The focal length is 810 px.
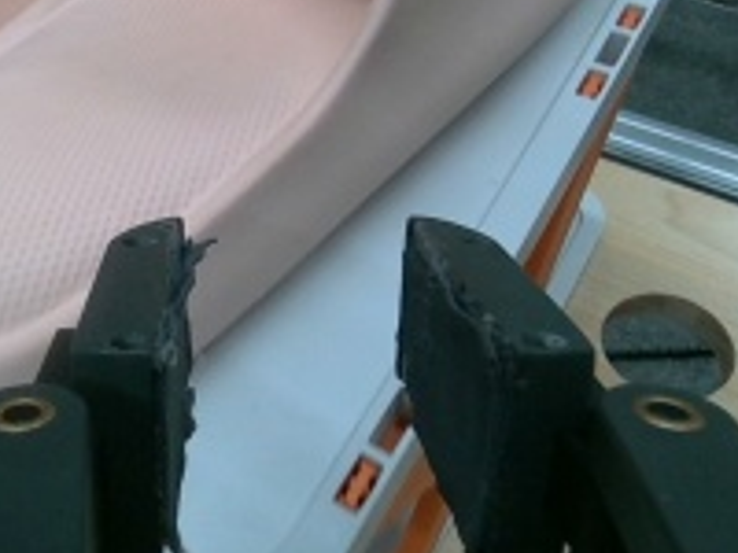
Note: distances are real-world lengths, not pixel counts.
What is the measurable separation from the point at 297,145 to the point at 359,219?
32mm

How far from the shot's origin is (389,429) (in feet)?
0.481

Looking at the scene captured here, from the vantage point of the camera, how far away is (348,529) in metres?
0.135

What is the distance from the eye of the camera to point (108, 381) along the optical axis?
0.231 feet

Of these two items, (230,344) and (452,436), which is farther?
(230,344)

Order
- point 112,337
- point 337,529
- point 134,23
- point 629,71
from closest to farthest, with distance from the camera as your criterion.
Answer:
point 112,337 → point 337,529 → point 134,23 → point 629,71

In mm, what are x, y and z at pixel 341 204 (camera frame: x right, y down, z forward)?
(-6, -14, 161)

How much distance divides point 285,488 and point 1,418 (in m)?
0.079

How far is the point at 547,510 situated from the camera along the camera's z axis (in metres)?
0.081

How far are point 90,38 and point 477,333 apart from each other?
13.2 cm

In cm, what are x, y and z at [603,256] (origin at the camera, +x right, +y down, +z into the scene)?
(10.2, -1.0, 38.0)

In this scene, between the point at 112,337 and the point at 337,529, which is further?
the point at 337,529

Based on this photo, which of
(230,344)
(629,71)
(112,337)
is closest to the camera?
(112,337)

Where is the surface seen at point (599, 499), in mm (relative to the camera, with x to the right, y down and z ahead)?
(20, 19, 75)

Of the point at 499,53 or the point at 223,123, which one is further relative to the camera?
the point at 499,53

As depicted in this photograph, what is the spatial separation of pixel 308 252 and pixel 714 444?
0.098 meters

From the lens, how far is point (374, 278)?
164 mm

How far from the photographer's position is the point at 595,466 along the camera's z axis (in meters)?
0.075

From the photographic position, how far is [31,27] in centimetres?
17.6

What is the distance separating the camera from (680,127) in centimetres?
131.0

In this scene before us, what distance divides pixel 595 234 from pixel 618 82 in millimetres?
179

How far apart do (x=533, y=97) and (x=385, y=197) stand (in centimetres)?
4.4

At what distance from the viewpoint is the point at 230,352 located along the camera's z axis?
15.5 centimetres
